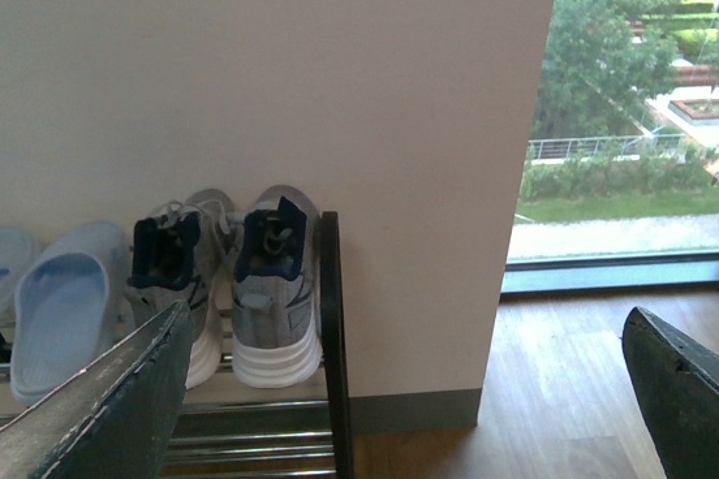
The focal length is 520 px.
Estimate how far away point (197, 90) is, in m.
0.567
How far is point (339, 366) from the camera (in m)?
0.480
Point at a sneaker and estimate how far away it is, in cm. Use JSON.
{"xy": [278, 350], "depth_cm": 48.6}
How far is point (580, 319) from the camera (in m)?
1.206
